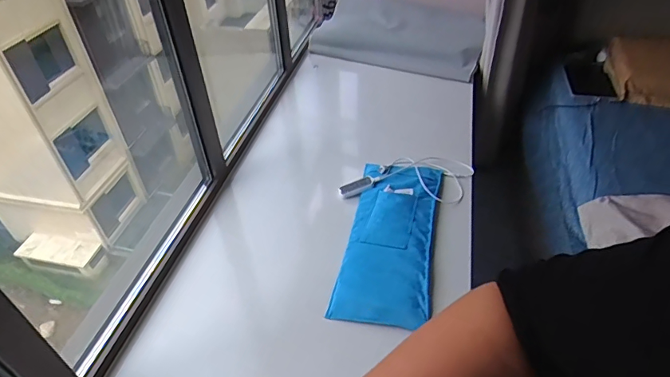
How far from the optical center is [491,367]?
1.127ft

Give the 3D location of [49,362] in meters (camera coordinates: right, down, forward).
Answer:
(-0.563, 0.341, 0.886)

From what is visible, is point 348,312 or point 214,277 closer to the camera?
point 348,312

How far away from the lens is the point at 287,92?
2421mm

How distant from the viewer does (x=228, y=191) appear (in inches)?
72.84

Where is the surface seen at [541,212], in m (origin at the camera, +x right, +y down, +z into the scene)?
(0.815, 0.096, 1.779)

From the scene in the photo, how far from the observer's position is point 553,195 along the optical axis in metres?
1.79

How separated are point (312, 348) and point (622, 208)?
4.640 ft

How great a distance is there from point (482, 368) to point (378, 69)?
2188 millimetres

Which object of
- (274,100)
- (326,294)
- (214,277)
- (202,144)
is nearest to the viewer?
(202,144)

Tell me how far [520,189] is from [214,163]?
1290mm

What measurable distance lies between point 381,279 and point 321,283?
38.71 inches

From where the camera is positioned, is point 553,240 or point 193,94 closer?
point 193,94

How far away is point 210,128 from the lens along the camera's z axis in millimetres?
1482

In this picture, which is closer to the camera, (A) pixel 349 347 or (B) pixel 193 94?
(B) pixel 193 94

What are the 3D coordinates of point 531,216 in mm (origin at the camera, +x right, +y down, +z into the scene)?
(774, 111, 1771)

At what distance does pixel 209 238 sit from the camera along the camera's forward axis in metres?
1.84

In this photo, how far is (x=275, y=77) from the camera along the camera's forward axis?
2375 mm

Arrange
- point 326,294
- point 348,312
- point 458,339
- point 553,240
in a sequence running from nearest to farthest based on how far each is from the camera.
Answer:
point 458,339 < point 348,312 < point 553,240 < point 326,294

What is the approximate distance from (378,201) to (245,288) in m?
0.83

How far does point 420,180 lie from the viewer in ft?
5.02

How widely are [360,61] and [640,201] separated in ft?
4.99

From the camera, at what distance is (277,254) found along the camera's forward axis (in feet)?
6.91
